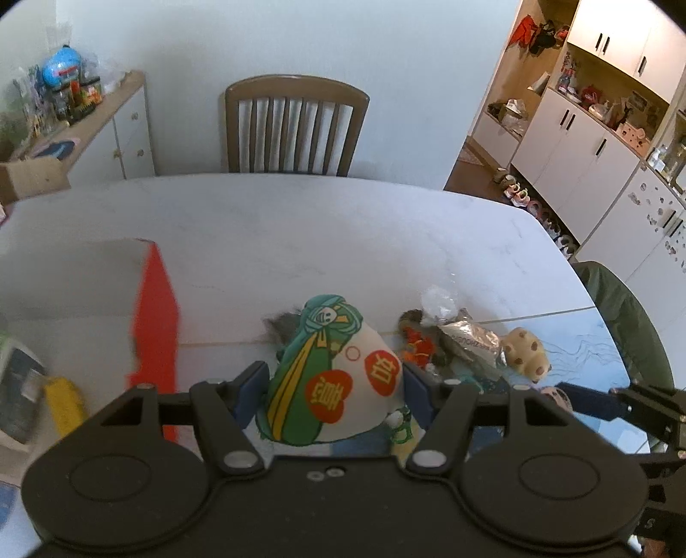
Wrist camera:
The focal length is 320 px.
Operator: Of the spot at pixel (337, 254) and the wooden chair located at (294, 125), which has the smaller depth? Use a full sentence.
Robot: Of the spot at pixel (337, 254) and the wooden chair located at (294, 125), nearest the camera position is the spot at pixel (337, 254).
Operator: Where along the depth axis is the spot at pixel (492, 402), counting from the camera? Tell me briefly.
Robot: The spot at pixel (492, 402) sits 8.5 centimetres from the camera.
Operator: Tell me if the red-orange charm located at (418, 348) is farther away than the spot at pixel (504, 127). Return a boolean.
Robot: false
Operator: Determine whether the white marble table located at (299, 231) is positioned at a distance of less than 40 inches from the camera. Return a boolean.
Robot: true
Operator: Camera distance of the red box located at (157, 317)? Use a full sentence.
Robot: Relative to the camera, the red box located at (157, 317) sits at a depth of 23.2 centimetres.
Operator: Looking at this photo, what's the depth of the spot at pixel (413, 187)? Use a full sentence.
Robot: The spot at pixel (413, 187) is at a depth of 53.9 centimetres.
